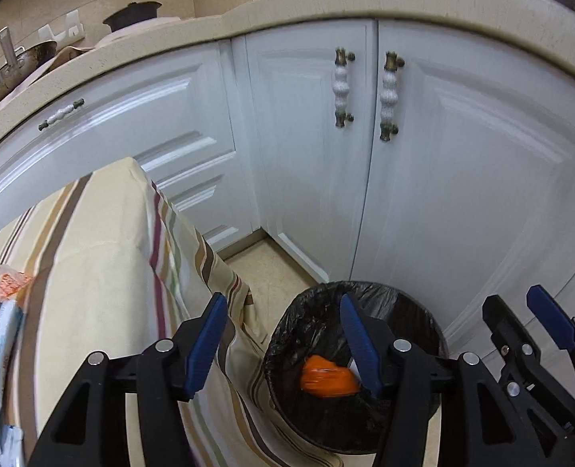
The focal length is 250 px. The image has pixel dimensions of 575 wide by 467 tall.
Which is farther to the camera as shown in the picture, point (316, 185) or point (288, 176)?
point (288, 176)

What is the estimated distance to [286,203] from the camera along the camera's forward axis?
0.64 meters

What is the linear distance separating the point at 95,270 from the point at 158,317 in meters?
0.06

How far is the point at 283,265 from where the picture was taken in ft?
2.91

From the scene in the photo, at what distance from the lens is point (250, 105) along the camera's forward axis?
1.773ft

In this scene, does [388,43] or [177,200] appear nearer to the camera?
[388,43]

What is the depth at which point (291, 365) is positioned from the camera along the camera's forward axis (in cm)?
33.8

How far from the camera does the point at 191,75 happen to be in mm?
453

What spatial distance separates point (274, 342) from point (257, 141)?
487 mm

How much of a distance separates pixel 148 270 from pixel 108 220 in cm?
6.9

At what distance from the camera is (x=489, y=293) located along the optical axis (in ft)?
0.83

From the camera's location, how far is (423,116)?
239 millimetres

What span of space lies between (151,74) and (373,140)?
18.60 inches

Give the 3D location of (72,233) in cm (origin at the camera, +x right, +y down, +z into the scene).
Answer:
(-21.5, -0.1, 17.7)

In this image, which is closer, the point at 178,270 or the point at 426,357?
the point at 426,357

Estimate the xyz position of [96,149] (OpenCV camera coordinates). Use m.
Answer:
(-0.422, -0.189, 0.400)

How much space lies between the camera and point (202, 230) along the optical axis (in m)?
0.73

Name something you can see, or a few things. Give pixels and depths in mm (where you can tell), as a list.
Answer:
- speckled counter [284, 10]
- pan [17, 83]
- striped tablecloth [97, 258]: 150 mm
